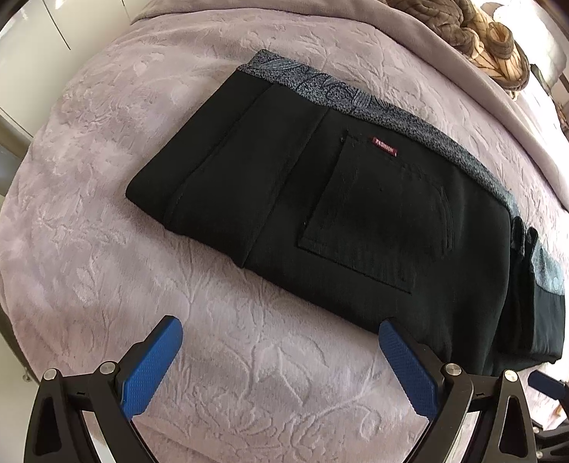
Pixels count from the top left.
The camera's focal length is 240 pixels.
Range to the spot at pixel (355, 335)? A rough figure will do. Tell me briefly.
=> Around 14 cm.
If I'm looking through this camera, how far away is the small dark red woven label located at (385, 146)? A rough figure will do. Tell me briefly.
=> It's roughly 16 cm from the lens.
Tell me: the spot at pixel (274, 63) or the spot at pixel (92, 293), which is nearer the camera? Tell me briefly.
=> Looks like the spot at pixel (92, 293).
Between the spot at pixel (252, 78) and the spot at pixel (142, 419), which is at greater depth? Tell me briefly.
=> The spot at pixel (252, 78), it's more distant.
does the spot at pixel (363, 435) sit further than 20 cm away from the lens
=> nope
Estimate the distance from the camera to the spot at pixel (88, 236). A rough figure will do. Tell me briefly.
=> Roughly 13 cm.
Please estimate how far the small dark red woven label located at (385, 146) lies from the spot at pixel (363, 435). A rough figure will do. Tell me briefly.
=> Around 22 cm, point to point.
